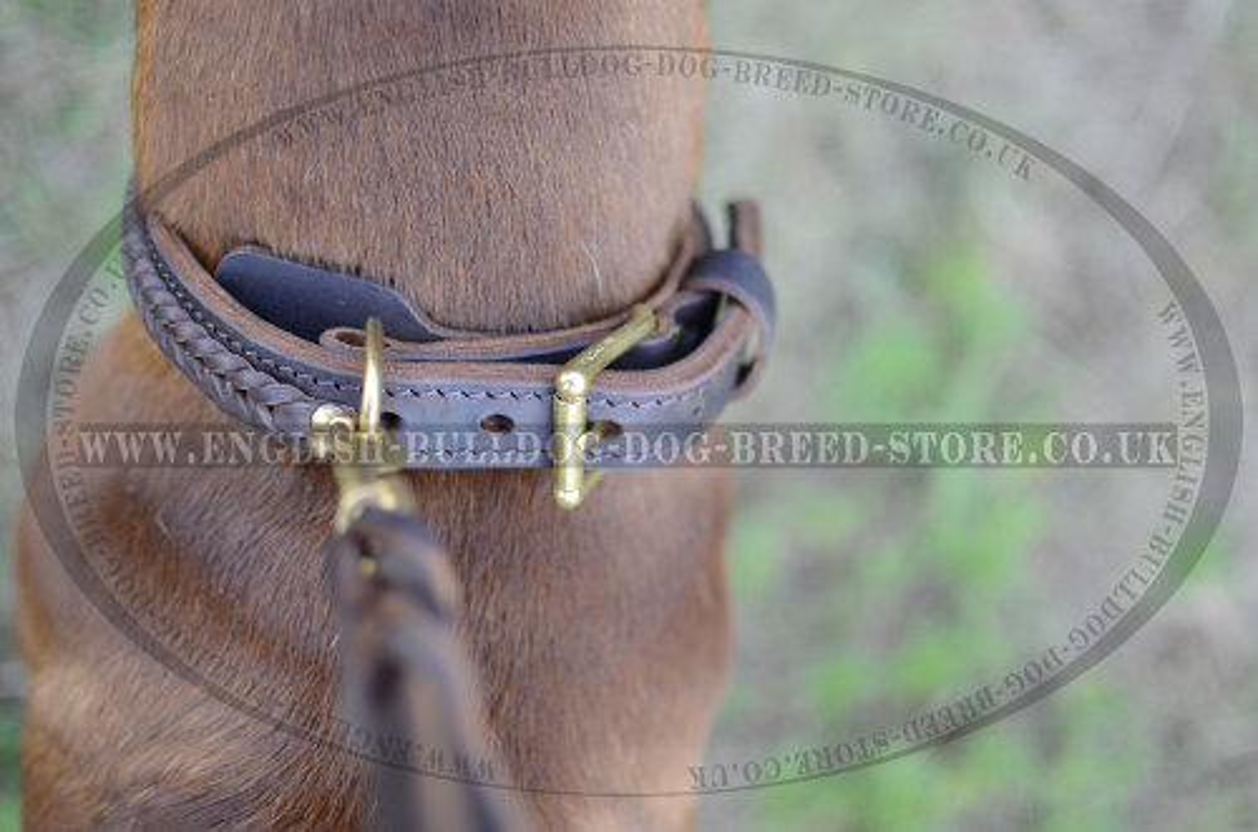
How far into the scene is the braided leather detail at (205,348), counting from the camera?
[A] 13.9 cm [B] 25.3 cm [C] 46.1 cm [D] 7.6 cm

[C]

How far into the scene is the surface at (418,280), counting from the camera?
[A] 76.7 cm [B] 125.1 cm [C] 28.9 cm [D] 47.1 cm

[D]

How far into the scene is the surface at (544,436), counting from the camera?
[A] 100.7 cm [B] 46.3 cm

[B]

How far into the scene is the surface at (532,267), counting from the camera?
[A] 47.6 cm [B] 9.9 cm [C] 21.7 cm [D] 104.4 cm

[A]

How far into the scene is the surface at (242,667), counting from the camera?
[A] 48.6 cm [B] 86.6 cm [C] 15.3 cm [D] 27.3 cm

[A]

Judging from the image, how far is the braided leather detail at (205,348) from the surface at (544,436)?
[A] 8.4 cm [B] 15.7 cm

[A]

